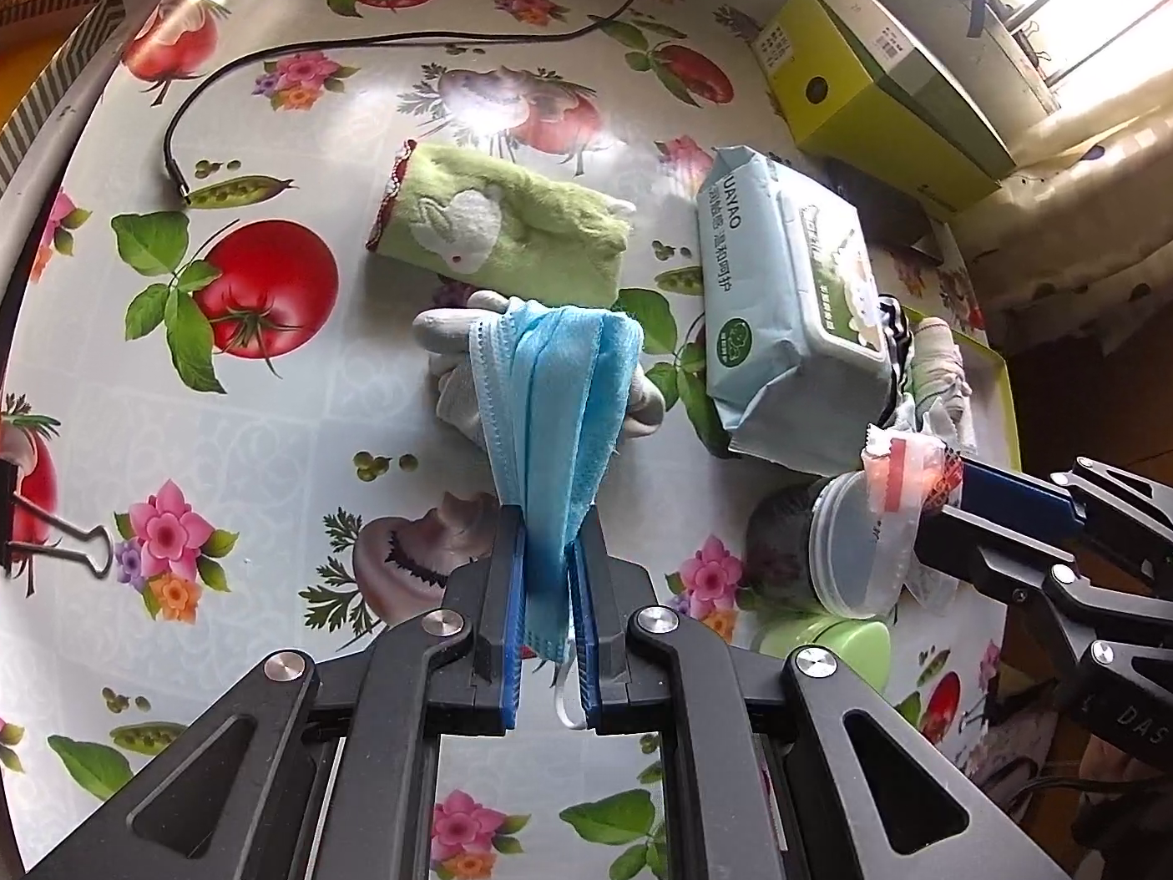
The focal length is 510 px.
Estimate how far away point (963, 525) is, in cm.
10.1
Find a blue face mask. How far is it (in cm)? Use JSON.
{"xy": [552, 371], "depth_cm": 10.0}
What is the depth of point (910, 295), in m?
0.36
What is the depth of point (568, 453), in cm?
10.0
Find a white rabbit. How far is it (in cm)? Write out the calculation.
Pixel: (459, 231)
Opposite edges: (453, 196), (467, 274)
Span in pixels = √((467 − 453)² + (274 − 196)²) = 79 px
Actual span ≈ 3.4 cm
Depth = focal length × actual span ÷ span in pixels = 510 × 3.4 ÷ 79 = 21.9 cm
